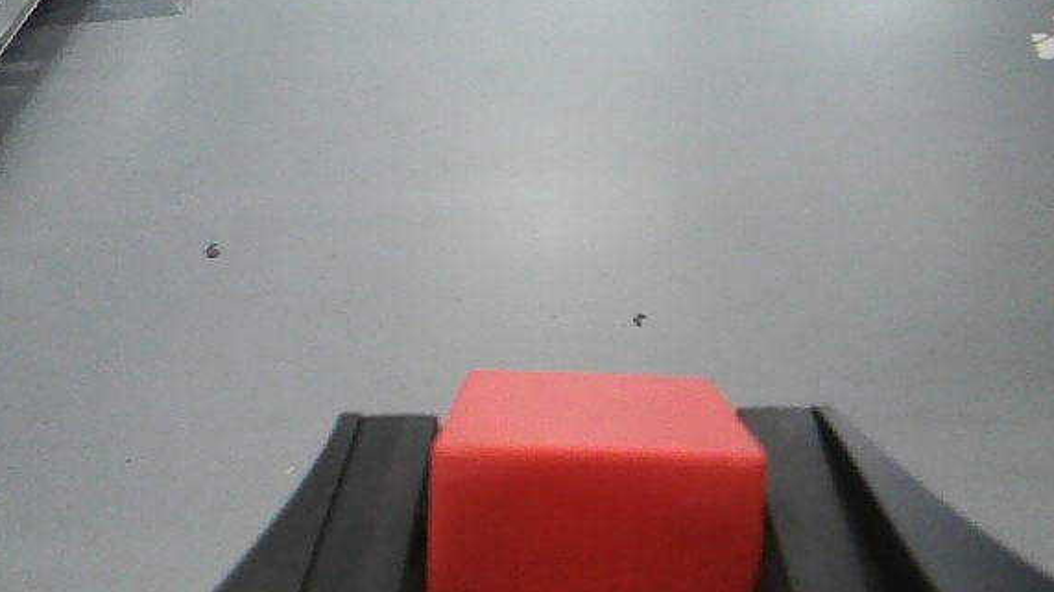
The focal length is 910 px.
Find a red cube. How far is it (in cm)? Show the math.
Position in the image: (597, 498)
Edge pixels: (431, 534), (761, 534)
Apparent size = 761 - 431 = 330 px
True size ≈ 3.4 cm
Distance from the camera = focal length · true size / apparent size = 910 · 3.4 / 330 = 9.4 cm
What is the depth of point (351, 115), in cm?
177.7
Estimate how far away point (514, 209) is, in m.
1.55
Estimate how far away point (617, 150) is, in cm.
161.9
